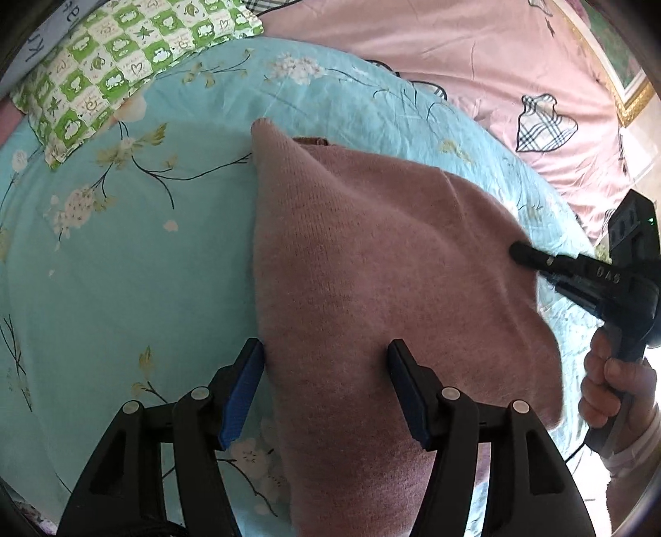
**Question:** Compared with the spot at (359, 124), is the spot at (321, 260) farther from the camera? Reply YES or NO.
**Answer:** NO

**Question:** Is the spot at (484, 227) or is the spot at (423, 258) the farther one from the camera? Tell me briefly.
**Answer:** Farther: the spot at (484, 227)

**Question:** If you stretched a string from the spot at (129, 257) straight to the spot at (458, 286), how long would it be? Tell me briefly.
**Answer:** About 23.2 centimetres, straight-line.

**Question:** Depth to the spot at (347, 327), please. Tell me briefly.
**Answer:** Approximately 11.8 centimetres.

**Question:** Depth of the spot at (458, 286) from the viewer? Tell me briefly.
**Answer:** Roughly 15.4 centimetres.

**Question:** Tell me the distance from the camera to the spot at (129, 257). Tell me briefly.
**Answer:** I'd say 14.5 centimetres.

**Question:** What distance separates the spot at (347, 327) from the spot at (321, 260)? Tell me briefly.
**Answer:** Close to 3.6 centimetres.

